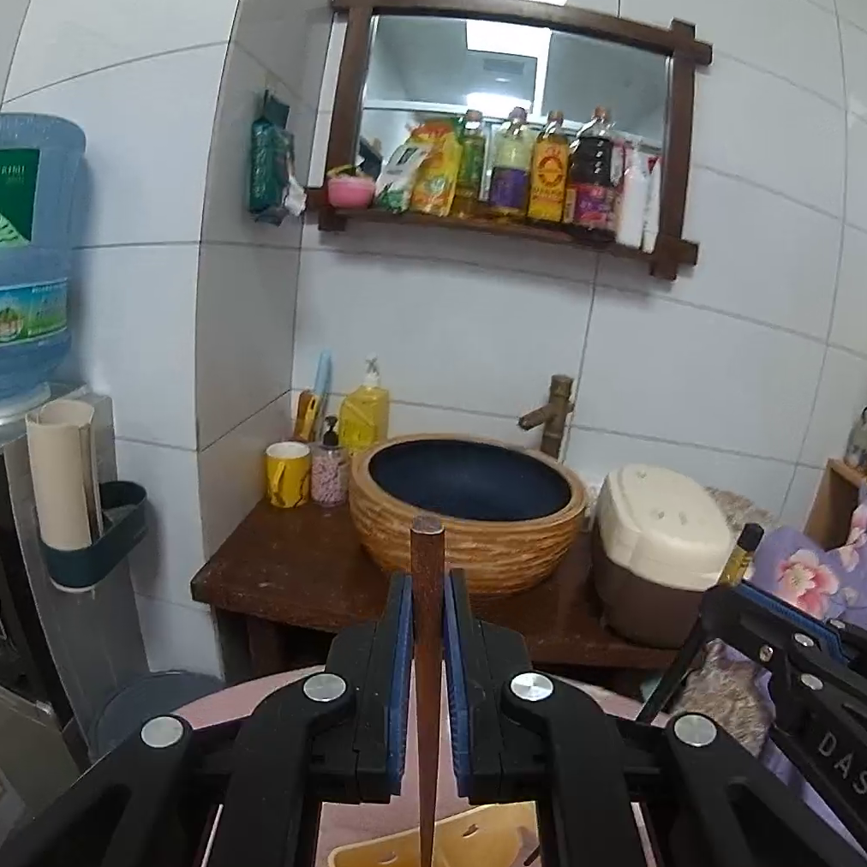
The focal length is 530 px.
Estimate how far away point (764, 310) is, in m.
0.92
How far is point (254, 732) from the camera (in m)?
0.07
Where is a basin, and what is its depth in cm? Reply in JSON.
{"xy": [514, 544], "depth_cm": 68.2}
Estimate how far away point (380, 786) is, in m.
0.06
